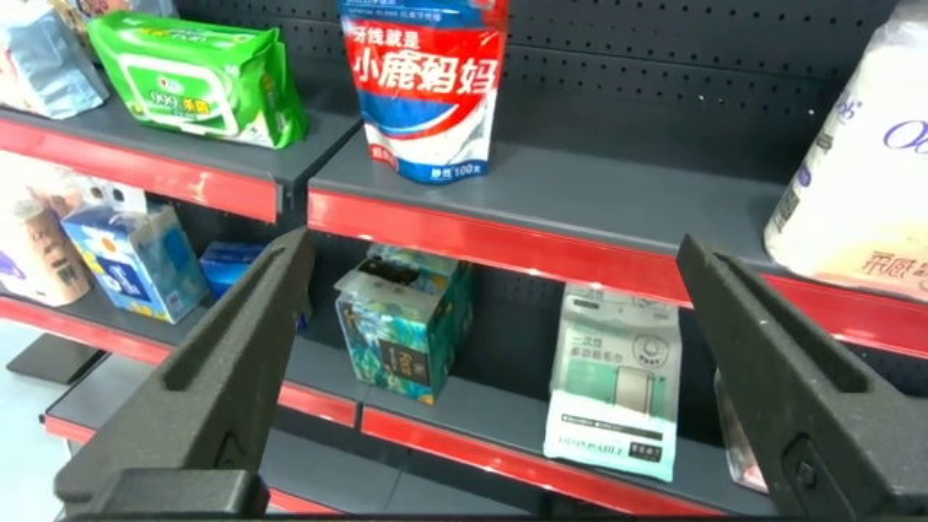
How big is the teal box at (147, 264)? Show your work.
Physical size ≈ 18.7 cm
Opposite edges: (112, 209), (182, 318)
Size in pixels = sqrt((182 - 112)^2 + (318 - 209)^2) = 130 px
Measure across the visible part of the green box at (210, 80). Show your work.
Physical size ≈ 18.2 cm
Opposite edges: (107, 68), (294, 90)
Size in pixels = sqrt((294 - 107)^2 + (90 - 68)^2) = 188 px
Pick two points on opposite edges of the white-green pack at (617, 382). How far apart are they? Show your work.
Physical size ≈ 16.5 cm
Opposite edges: (553, 374), (677, 390)
Size in pixels = sqrt((677 - 553)^2 + (390 - 374)^2) = 125 px
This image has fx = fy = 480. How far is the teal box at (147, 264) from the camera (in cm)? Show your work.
Depth = focal length * physical size / size in pixels = 480 * 18.7 / 130 = 69.0 cm
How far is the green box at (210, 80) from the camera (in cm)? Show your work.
Depth = focal length * physical size / size in pixels = 480 * 18.2 / 188 = 46.5 cm
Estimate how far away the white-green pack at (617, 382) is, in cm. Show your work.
Depth = focal length * physical size / size in pixels = 480 * 16.5 / 125 = 63.4 cm
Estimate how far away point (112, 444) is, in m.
0.07
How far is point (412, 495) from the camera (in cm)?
86.6
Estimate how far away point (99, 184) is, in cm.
69.9
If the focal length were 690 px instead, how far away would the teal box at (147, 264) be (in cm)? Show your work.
Depth = focal length * physical size / size in pixels = 690 * 18.7 / 130 = 99.3 cm
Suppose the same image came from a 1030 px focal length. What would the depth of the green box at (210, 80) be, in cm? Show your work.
Depth = focal length * physical size / size in pixels = 1030 * 18.2 / 188 = 99.7 cm
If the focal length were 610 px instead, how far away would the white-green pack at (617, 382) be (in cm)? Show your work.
Depth = focal length * physical size / size in pixels = 610 * 16.5 / 125 = 80.5 cm
